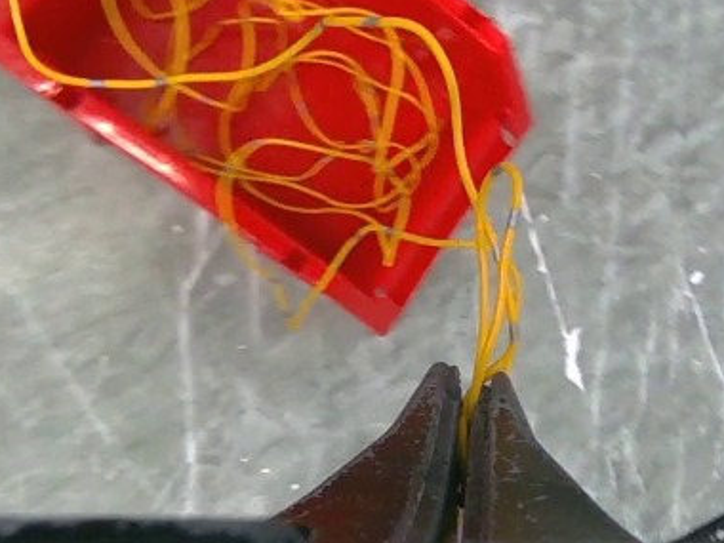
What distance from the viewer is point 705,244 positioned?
42.5 centimetres

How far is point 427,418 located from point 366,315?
22.0cm

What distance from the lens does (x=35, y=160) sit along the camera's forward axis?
357 millimetres

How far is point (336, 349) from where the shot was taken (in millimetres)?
385

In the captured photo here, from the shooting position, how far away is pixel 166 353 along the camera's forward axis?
0.37m

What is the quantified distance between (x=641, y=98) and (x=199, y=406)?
0.867 ft

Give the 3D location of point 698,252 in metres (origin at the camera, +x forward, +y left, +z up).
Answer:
(0.425, -0.183, 0.011)

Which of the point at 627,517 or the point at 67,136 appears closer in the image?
the point at 67,136

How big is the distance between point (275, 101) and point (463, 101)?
0.268 feet

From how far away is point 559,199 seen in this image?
406mm

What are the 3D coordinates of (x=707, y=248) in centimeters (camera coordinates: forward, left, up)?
(42.6, -18.9, 1.3)

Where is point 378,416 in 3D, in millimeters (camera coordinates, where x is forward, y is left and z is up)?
(390, -9, -68)

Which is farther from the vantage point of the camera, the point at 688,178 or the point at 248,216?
the point at 688,178

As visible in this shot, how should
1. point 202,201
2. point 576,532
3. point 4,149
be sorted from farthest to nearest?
point 4,149 > point 202,201 > point 576,532

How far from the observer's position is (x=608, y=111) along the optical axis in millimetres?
410

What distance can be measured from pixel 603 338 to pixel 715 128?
0.432 feet

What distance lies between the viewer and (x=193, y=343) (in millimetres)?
372

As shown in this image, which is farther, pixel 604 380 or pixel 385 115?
pixel 604 380

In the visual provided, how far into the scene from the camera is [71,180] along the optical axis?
0.36 m

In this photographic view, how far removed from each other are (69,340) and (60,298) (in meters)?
0.02

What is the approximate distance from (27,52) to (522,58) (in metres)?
0.22

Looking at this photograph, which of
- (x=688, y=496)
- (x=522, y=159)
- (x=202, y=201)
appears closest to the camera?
(x=202, y=201)

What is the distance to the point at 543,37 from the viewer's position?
0.40 m
